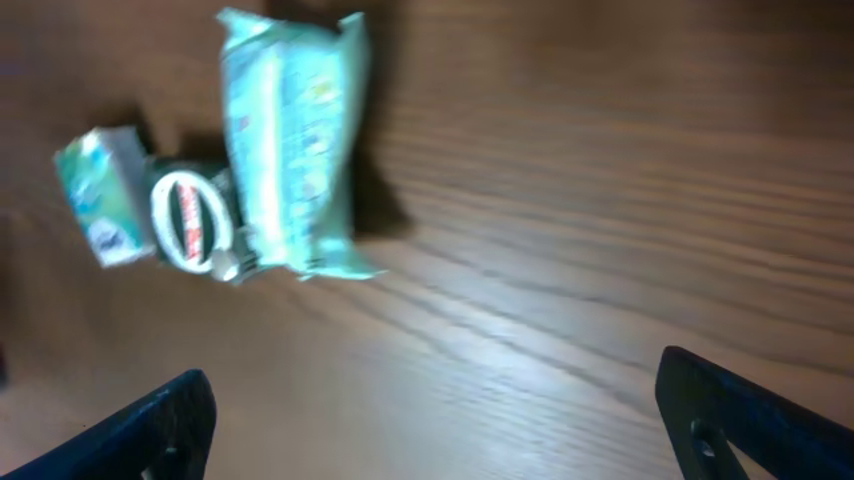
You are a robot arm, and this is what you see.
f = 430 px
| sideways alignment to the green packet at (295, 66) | left 2.0 inches |
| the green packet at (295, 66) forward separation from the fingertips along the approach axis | 4.2 inches |
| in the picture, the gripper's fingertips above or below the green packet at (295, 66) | below |
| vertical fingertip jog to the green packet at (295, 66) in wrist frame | up 2.5 inches |
